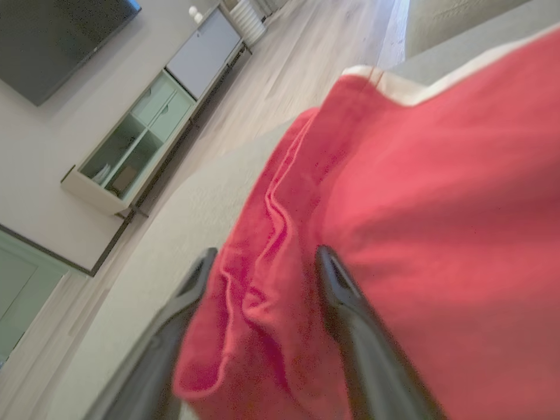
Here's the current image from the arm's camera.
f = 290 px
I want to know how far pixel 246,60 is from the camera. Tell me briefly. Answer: Pixel 246,60 sits about 2.80 m away.
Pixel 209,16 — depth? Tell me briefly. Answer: It's about 2.44 m away.
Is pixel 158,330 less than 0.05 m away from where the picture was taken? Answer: No.
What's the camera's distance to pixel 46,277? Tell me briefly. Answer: 2.00 m, roughly.
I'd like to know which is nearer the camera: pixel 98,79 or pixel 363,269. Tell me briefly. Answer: It looks like pixel 363,269 is nearer.
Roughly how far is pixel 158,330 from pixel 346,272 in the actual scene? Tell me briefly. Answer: roughly 0.06 m
